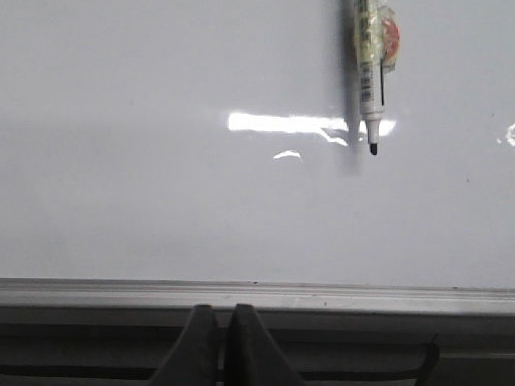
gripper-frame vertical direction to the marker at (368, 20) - up
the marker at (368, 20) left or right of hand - right
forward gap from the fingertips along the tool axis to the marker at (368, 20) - 8.5 in
